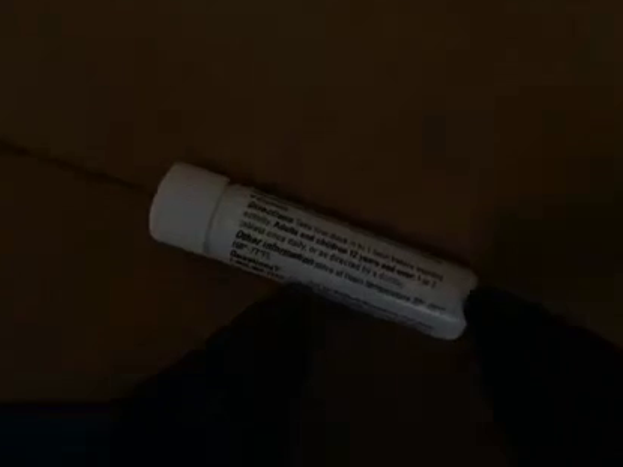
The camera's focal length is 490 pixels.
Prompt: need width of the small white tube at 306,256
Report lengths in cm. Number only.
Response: 1.5

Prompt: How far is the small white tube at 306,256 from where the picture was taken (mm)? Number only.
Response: 103

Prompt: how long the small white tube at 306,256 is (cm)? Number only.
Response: 7.0

